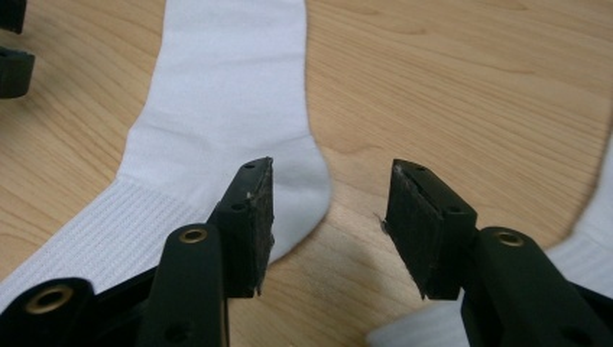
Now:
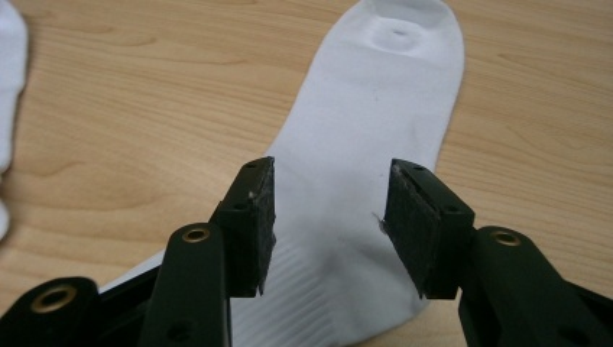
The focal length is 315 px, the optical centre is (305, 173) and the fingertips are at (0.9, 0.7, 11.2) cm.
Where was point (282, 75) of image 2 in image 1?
[581, 97]
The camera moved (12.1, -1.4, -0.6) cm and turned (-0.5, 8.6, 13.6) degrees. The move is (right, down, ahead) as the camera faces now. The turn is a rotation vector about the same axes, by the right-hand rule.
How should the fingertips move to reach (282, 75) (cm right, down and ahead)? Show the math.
Same point in image 1: (581, 97)
Lens distortion: small
Without the rotation = (581, 97) rotated by (0.5, -8.6, -13.6) degrees = (485, 51)
Disparity in x = 485 - 282 = 203 px
Pixels from centre = 485 - 305 = 180 px
Depth = (focal length · move right - pixels from centre · move ahead) / disparity = (315 · 12.1 - 180 · (-0.6)) / 203 = (3811.5 - (-108)) / 203 = 3919.5 / 203 = 19.3 cm
Right of the camera = (x - centre x) · depth / focal length = (282 - 305) · 19.3 / 315 = -1.4 cm
Down from the camera = (y - centre y) · depth / focal length = (75 - 173) · 19.3 / 315 = -6.0 cm
Offset = (right, down, depth) - fingertips = (-1.4, -6.0, 19.3) - (0.9, 0.7, 11.2) = (-2.3, -6.7, 8.1) cm
Between the fingers? no
